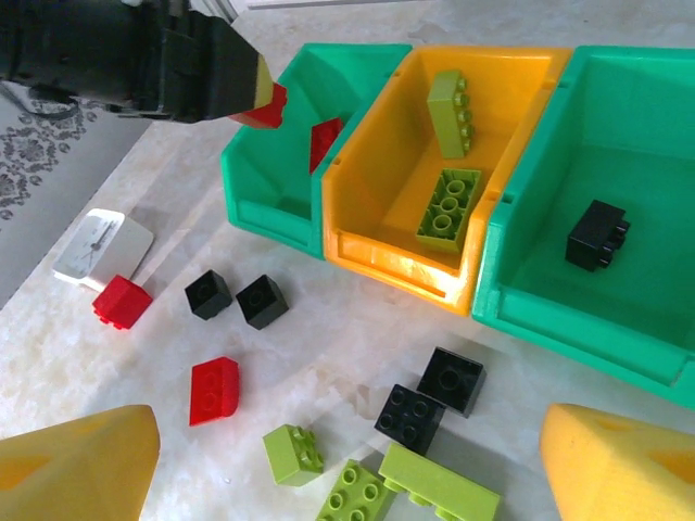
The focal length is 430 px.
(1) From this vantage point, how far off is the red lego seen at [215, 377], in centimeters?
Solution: 33.0 centimeters
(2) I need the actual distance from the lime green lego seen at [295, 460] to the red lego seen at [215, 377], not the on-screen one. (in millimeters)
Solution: 102 millimeters
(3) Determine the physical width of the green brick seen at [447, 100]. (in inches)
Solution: 1.2 inches
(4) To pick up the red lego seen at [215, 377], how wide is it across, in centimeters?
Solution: 3.7 centimeters
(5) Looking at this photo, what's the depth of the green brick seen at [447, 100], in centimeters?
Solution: 31.1 centimeters
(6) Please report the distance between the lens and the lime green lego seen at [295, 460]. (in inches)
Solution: 10.4 inches
